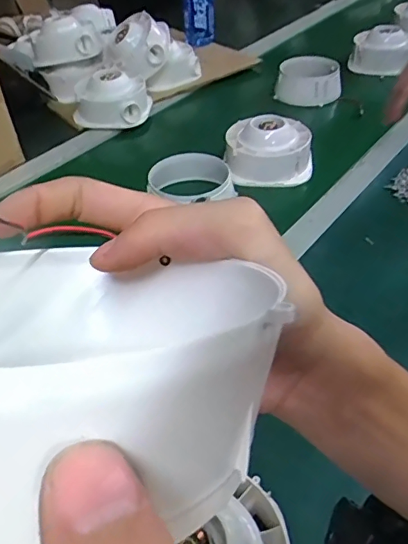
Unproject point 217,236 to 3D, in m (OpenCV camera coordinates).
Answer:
(0.005, -0.013, 0.170)

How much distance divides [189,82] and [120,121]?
19.9cm

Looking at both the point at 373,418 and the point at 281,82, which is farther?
the point at 281,82

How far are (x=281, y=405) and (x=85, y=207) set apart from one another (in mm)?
118

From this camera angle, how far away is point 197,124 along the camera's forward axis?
106.0cm

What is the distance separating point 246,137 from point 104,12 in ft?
2.04

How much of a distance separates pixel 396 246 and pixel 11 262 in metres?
0.51

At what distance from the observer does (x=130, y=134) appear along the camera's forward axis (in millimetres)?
873

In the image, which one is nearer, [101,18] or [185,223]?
[185,223]

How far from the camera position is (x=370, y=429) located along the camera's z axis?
0.21 meters

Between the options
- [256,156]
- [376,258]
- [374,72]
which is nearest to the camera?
[376,258]

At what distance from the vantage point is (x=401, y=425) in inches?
8.61

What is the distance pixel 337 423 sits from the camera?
0.695 feet

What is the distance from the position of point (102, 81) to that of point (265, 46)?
2.528 feet

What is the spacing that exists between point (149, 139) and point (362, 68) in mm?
475

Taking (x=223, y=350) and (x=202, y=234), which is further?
(x=202, y=234)

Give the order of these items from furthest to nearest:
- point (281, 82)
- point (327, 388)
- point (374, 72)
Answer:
1. point (374, 72)
2. point (281, 82)
3. point (327, 388)

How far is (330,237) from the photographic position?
583 mm

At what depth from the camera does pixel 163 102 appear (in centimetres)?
93.4

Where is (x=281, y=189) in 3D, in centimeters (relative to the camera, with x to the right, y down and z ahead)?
(11.8, -12.5, 73.4)

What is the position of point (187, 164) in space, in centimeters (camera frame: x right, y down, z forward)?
(-2.3, -15.2, 68.0)

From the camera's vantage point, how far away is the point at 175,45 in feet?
3.09

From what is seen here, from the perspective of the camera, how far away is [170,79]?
933 mm
